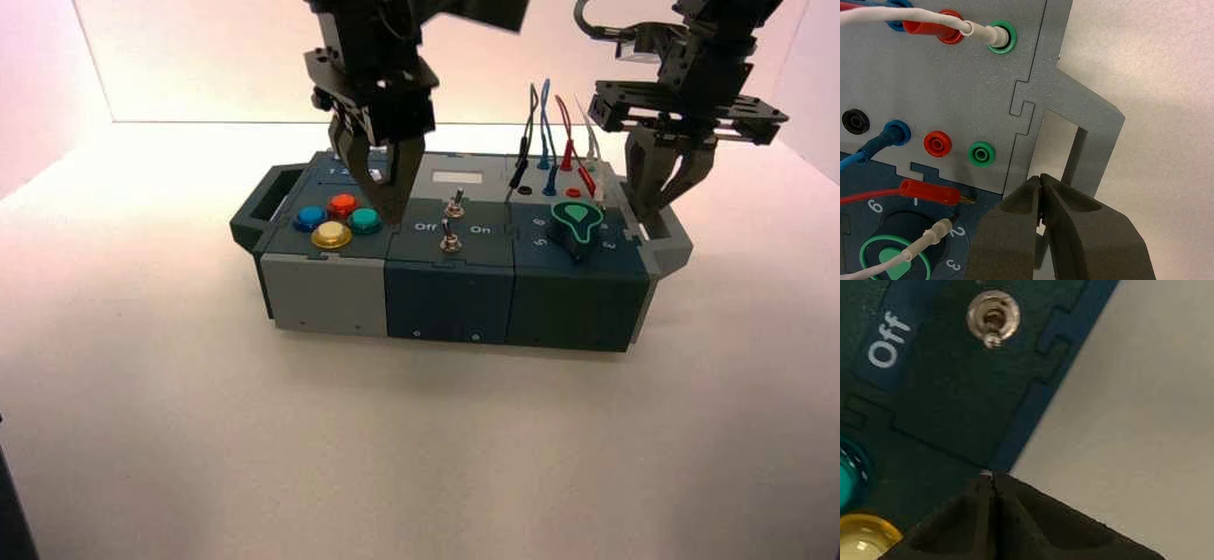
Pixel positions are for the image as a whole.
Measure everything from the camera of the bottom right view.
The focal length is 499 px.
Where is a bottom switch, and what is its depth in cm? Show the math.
Location: (992, 317)
Opposite edges: (974, 336), (1013, 297)
Apparent span = sqrt((1013 - 974)**2 + (336 - 297)**2) = 55 px
True span ~ 1.8 cm
Distance = focal length * true span / apparent span = 499 * 1.8 / 55 = 16.3 cm
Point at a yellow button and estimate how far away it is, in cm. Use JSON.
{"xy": [853, 546], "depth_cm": 17.9}
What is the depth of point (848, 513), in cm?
18.1
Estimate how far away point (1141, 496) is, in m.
0.285
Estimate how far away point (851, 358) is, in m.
0.165
